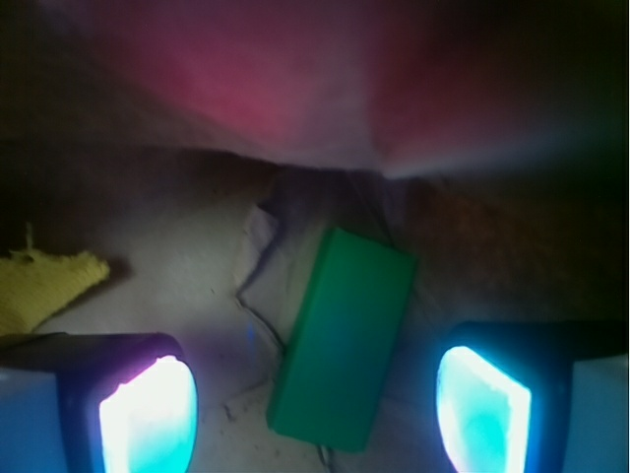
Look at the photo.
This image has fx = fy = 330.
| Euclidean the point at (167, 289)–the point at (70, 167) (cm) | 5 |
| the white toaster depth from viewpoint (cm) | Not in this picture. |
| the point at (205, 236) camera range (cm) | 11 |
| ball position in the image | Not in the image. |
| viewer distance to the small flat bright green block (cm) | 10 |
